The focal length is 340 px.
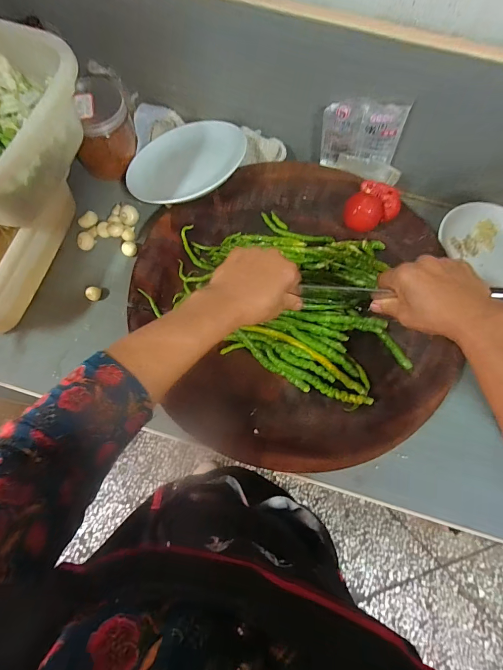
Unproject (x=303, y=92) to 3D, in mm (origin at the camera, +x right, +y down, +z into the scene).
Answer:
(74, -345, 484)

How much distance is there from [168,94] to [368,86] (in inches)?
11.33

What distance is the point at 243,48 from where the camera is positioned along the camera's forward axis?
1.497ft

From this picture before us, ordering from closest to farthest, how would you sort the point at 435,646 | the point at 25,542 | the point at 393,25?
the point at 25,542 < the point at 393,25 < the point at 435,646

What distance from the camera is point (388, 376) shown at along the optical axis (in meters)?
0.44

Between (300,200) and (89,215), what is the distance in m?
0.32

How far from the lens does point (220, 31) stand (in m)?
0.44

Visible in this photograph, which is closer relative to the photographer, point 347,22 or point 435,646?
point 347,22

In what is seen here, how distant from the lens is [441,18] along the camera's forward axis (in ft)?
1.23

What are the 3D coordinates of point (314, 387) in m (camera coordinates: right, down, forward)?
(0.079, 0.065, 0.427)

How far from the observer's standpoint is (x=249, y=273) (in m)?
0.33

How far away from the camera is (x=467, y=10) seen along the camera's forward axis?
1.189 ft

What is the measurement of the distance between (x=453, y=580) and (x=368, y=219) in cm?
117.9

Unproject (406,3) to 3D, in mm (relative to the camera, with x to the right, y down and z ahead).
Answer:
(170, -362, 373)

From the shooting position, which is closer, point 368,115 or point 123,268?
point 368,115

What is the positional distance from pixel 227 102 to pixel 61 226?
305 millimetres

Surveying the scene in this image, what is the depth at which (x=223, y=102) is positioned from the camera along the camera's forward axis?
0.51 metres

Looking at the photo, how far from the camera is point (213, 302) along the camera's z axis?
31.1cm

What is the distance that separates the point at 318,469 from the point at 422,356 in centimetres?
19.9

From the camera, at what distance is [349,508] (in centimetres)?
113.2

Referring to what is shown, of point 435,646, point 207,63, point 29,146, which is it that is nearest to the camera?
point 29,146

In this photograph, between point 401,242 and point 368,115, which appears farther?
point 401,242

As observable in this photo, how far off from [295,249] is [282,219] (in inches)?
2.29
